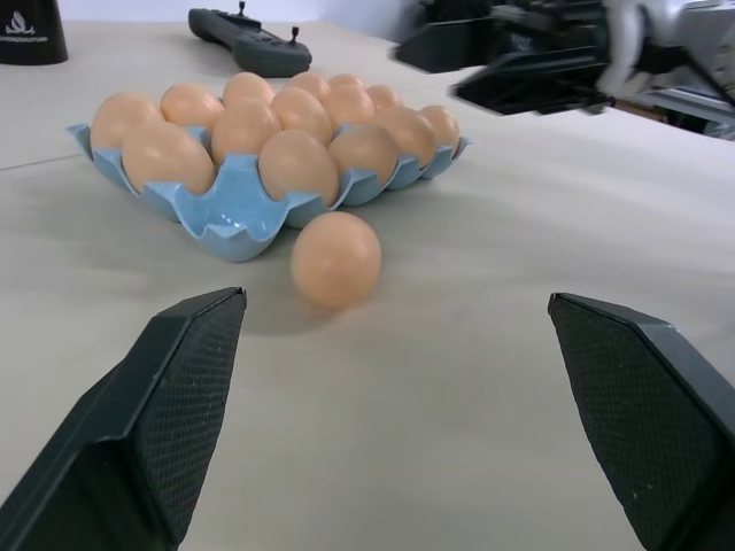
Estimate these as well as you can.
- Pixel (446, 178) vs pixel (256, 161): is the first one farther from the camera?
[A] No
[B] Yes
- B
- What distance is the loose egg near (334, 258) from the camera at?
[A] 6cm
[B] 11cm
[C] 19cm
- C
- Quick one: depth of pixel (401, 316)?
[A] 5cm
[B] 10cm
[C] 21cm
- C
- Between pixel (678, 38) and pixel (192, 318), which is nearer the lens?
[A] pixel (192, 318)
[B] pixel (678, 38)
- A
- Find the distance between pixel (195, 158) and the camera.
[A] 22cm
[B] 32cm
- A
- What's the depth of pixel (200, 157) in this frame?
[A] 22cm
[B] 69cm
[C] 39cm
[D] 121cm
- A
